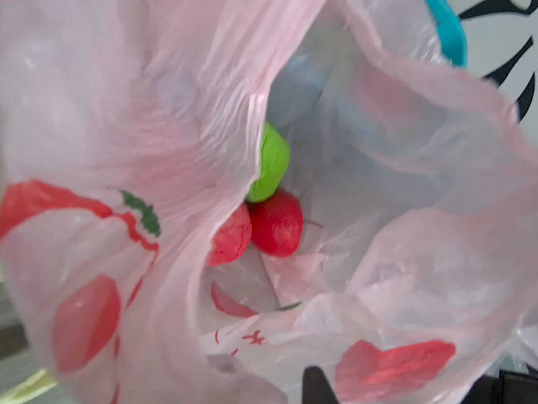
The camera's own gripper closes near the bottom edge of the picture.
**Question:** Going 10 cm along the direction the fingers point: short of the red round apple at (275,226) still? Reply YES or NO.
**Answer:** YES

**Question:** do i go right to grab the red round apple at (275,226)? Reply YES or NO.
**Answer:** YES

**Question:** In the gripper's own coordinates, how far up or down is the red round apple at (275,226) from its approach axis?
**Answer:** 4.2 cm down

